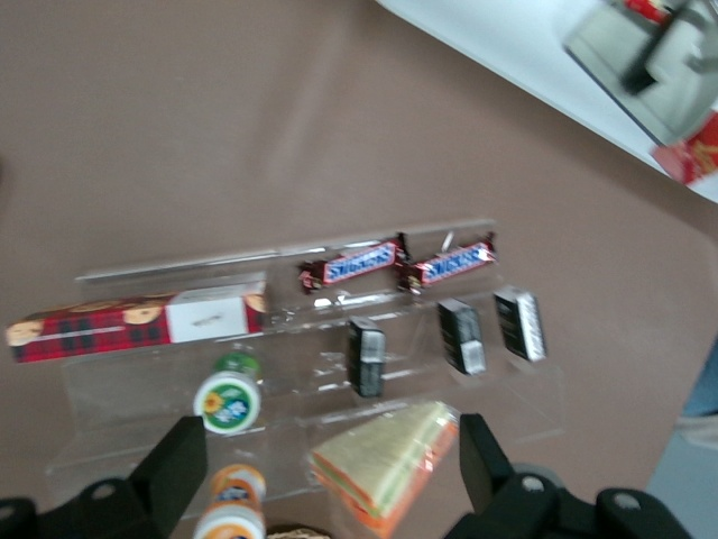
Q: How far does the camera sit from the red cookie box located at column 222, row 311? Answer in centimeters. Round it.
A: 44
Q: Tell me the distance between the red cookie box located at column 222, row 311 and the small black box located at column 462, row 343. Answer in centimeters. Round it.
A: 25
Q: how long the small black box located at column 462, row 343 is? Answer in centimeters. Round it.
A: 8
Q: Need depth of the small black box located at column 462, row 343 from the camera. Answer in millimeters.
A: 456
